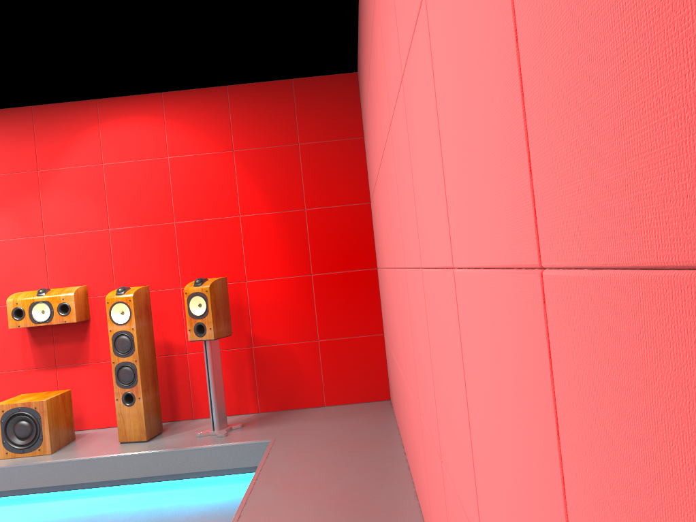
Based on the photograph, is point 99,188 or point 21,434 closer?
point 21,434

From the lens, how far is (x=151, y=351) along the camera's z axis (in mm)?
4204

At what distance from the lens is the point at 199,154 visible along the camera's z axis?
181 inches

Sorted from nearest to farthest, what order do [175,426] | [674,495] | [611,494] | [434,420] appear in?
1. [674,495]
2. [611,494]
3. [434,420]
4. [175,426]

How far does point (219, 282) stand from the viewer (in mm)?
4116

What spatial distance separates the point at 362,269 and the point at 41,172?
8.39 feet

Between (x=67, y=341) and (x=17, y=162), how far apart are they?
1417 millimetres

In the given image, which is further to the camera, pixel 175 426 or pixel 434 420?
pixel 175 426

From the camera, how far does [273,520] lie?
8.31 ft

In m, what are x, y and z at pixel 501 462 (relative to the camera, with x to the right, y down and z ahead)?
(0.21, 0.28, 0.83)

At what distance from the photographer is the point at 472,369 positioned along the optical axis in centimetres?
98

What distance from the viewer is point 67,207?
4.59 m

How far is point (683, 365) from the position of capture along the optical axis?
1.09 ft

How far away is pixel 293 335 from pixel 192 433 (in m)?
0.99

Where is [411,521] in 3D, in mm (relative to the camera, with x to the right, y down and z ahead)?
(251, 1029, 2384)

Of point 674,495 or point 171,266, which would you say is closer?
point 674,495

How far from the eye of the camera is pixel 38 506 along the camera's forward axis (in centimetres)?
372

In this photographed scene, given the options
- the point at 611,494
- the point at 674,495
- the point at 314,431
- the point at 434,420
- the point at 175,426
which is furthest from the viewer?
the point at 175,426

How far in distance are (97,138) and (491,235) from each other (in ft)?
14.7

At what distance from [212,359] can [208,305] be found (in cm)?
38

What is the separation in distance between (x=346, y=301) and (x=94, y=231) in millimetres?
1994

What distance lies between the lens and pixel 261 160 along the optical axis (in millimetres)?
4583

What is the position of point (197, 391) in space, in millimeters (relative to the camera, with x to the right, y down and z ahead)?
(-1135, 989, 4567)
